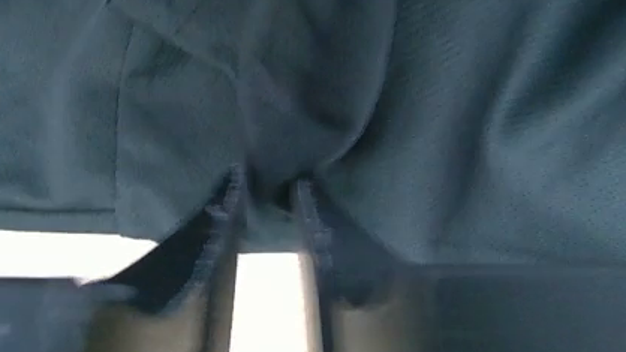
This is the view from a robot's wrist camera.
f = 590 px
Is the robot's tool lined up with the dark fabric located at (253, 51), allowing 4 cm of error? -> Yes.
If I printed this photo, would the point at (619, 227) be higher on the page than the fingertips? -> No.
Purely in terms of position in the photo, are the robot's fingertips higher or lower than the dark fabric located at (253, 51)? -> Lower.
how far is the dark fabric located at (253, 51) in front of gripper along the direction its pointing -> 2.6 cm.
